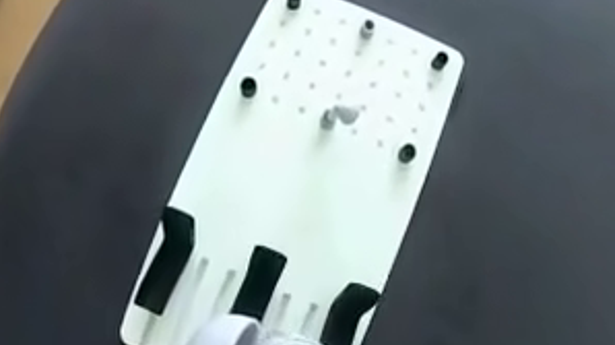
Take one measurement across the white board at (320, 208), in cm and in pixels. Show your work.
Actual size ~ 15.8 cm
Opposite edges: (192, 154), (399, 242)
Apparent size = sqrt((399 - 192)**2 + (242 - 154)**2) = 225 px
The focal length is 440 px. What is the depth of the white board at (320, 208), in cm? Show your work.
Distance = focal length * actual size / apparent size = 440 * 15.8 / 225 = 30.9 cm
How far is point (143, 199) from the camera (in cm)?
29.2
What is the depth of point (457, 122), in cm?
32.0
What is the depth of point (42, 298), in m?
0.28
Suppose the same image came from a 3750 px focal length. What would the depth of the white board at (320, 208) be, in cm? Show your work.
Distance = focal length * actual size / apparent size = 3750 * 15.8 / 225 = 263.3 cm
